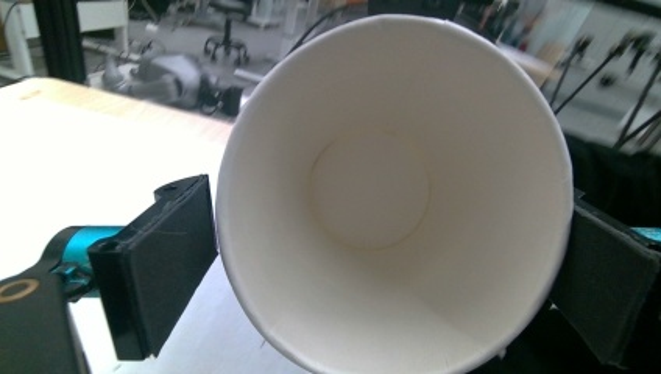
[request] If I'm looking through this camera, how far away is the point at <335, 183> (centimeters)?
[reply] Roughly 11.9 centimeters
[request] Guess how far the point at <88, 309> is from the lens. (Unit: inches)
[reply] Roughly 9.4 inches
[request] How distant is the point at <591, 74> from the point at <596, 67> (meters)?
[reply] Roughly 0.039 meters
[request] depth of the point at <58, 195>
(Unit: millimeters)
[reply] Roughly 327 millimeters
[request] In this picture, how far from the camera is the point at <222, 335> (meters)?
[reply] Roughly 0.248 meters
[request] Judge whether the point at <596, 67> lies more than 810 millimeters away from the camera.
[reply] Yes
